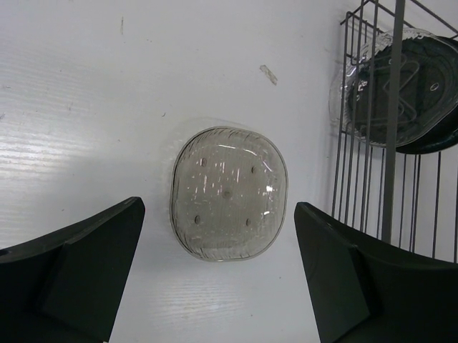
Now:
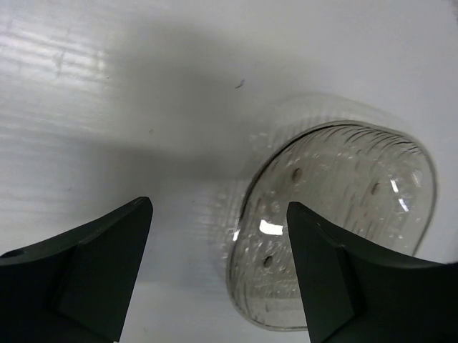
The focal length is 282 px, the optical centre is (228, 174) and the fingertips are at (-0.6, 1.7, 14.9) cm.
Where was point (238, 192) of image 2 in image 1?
[169, 174]
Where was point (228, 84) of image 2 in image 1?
[158, 115]
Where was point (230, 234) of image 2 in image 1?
[168, 201]
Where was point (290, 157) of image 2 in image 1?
[194, 149]
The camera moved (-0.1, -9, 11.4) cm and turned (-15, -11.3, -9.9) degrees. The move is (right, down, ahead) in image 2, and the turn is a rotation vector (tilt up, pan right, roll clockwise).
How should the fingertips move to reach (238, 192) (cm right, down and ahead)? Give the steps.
Same point in image 1: (169, 174)
Lens distortion: small
Corrected for the turn = (169, 174) rotated by (15, 11.3, 9.9) degrees = (232, 94)
Disparity in y = 94 − 192 = -98 px
Pixels from centre = 94 − 174 = -80 px
Depth = (focal length × move down − pixels from centre × move ahead) / disparity = (282 × (-9) − (-80) × 11.4) / (-98) = (-2538 − (-912)) / (-98) = -1626 / (-98) = 16.6 cm
Right of the camera = (x − centre x) × depth / focal length = (238 − 228) × 16.6 / 282 = 0.6 cm
Down from the camera = (y − centre y) × depth / focal length = (192 − 174) × 16.6 / 282 = 1.1 cm
Offset = (right, down, depth) − fingertips = (0.6, 1.1, 16.6) − (-0.6, 1.7, 14.9) = (1.2, -0.6, 1.7) cm
If I closed now, would that point be between the fingertips? maybe
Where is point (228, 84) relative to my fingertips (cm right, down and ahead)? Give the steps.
Same point in image 1: (158, 115)
Lens distortion: small
Corrected for the turn = (158, 115) rotated by (15, 11.3, 9.9) degrees = (230, 27)
Disparity in y = 27 − 84 = -57 px
Pixels from centre = 27 − 174 = -147 px
Depth = (focal length × move down − pixels from centre × move ahead) / disparity = (282 × (-9) − (-147) × 11.4) / (-57) = (-2538 − (-1675.8)) / (-57) = -862.2 / (-57) = 15.1 cm
Right of the camera = (x − centre x) × depth / focal length = (228 − 228) × 15.1 / 282 = 0.0 cm
Down from the camera = (y − centre y) × depth / focal length = (84 − 174) × 15.1 / 282 = -4.8 cm
Offset = (right, down, depth) − fingertips = (0.0, -4.8, 15.1) − (-0.6, 1.7, 14.9) = (0.6, -6.5, 0.2) cm
If I closed now, would that point be between the fingertips? no
